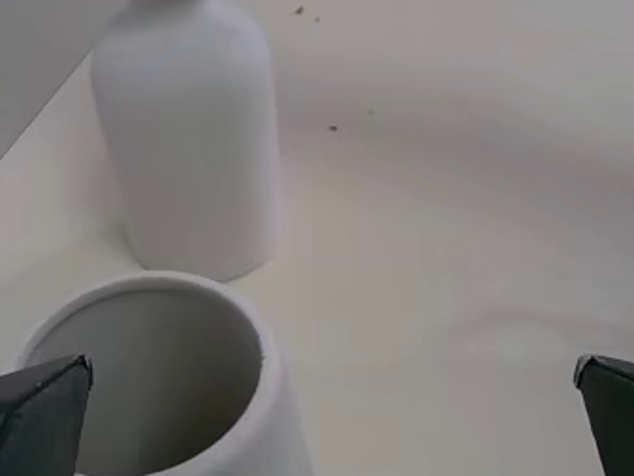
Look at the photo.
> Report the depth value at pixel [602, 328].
0.32 m.
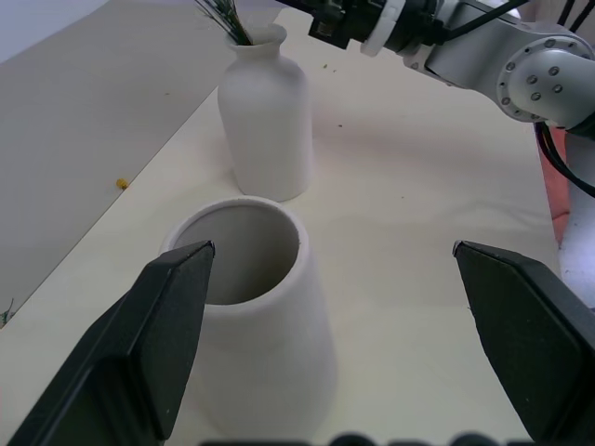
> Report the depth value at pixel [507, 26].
0.23 m.
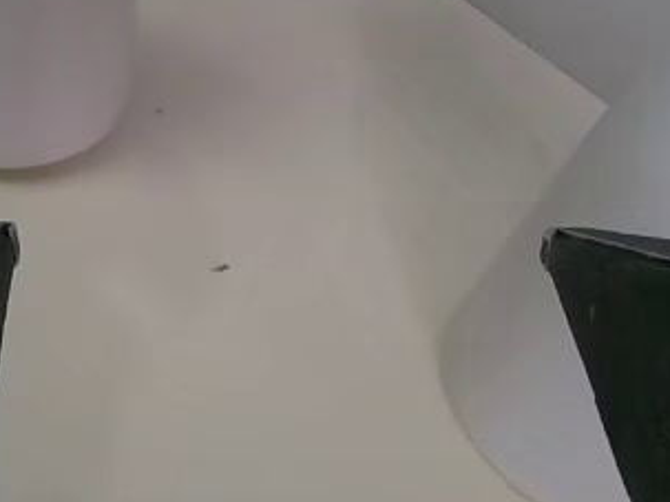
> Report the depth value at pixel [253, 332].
0.27 m.
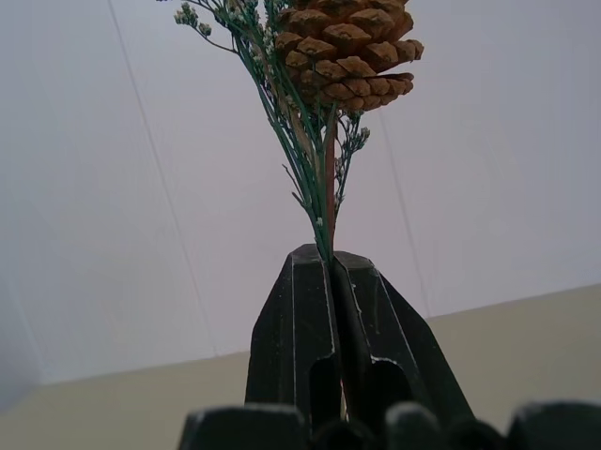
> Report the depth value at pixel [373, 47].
0.09 m.
